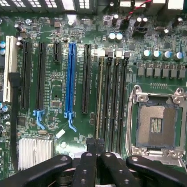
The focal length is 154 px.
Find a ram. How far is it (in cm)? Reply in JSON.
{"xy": [99, 97], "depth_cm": 20.4}
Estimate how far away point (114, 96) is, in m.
0.20
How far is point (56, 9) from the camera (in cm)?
19.8
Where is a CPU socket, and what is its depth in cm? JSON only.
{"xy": [156, 125], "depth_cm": 20.1}
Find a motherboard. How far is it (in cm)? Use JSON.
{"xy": [55, 89], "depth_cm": 20.9}
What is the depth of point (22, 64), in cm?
20.3
